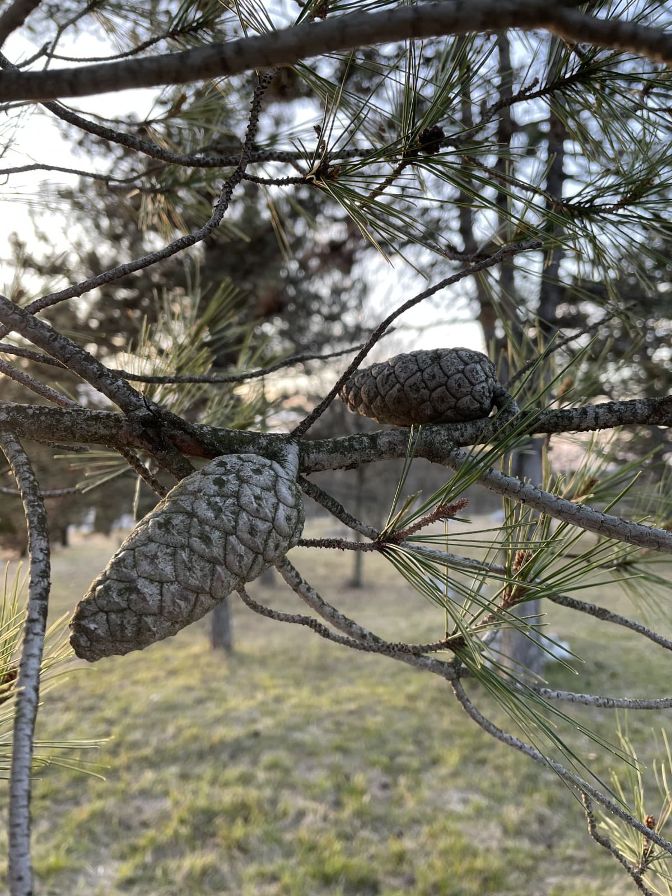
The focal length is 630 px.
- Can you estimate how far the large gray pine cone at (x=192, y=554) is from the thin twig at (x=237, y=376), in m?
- My estimate is 0.134 metres.
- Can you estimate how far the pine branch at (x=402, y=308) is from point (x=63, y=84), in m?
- My estimate is 0.135 metres.
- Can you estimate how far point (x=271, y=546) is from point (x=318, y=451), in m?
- My estimate is 0.059 metres.
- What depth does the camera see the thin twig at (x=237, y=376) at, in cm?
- 31.9 centimetres from the camera.
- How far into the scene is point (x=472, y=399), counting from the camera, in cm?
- I'd estimate 27.3 centimetres.
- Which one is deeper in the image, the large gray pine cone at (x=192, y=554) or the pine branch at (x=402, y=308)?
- The pine branch, by depth.
